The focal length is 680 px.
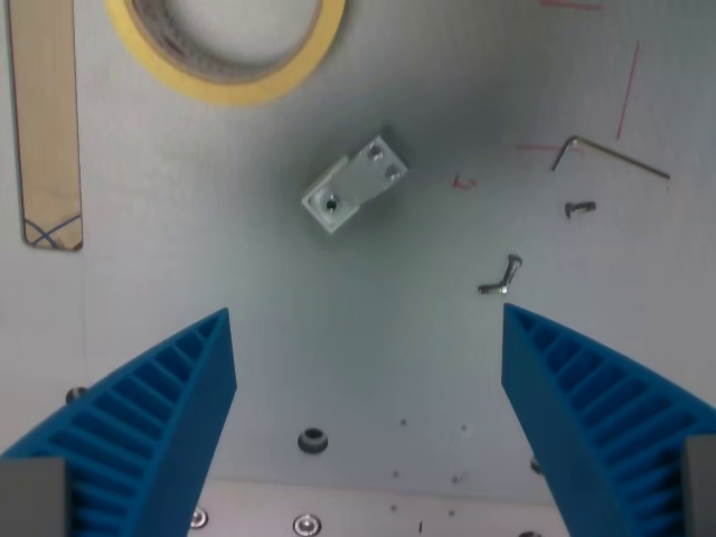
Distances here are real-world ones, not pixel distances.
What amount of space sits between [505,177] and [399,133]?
5.9cm

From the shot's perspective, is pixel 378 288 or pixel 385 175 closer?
pixel 385 175

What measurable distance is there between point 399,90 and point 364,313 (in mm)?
121

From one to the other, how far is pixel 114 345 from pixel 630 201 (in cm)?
28.9

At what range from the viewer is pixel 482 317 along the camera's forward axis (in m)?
0.378

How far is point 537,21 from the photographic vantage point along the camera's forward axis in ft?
1.052

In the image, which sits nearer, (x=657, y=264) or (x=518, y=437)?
(x=657, y=264)

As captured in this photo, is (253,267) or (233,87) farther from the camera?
(253,267)

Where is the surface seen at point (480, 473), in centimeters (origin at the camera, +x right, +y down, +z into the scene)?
(7.4, 11.6, 41.6)

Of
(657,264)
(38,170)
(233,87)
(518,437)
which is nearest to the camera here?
(233,87)

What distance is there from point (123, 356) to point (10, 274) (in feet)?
0.239

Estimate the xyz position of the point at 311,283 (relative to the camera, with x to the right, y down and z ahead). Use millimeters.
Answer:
(-26, 0, 369)

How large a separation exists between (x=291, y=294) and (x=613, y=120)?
7.39 inches

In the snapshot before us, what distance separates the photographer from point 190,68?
28.4cm

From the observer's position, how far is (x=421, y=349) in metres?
0.385

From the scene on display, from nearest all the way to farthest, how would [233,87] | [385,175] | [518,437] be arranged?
[233,87], [385,175], [518,437]

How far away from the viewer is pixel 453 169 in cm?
34.6

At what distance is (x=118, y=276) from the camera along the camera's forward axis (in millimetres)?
366

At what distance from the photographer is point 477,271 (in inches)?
14.48

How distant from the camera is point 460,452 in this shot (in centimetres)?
41.0

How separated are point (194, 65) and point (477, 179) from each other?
148mm

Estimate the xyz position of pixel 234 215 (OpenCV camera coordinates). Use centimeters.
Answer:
(-6.5, -3.6, 35.4)

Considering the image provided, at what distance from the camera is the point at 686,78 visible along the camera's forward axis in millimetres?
332
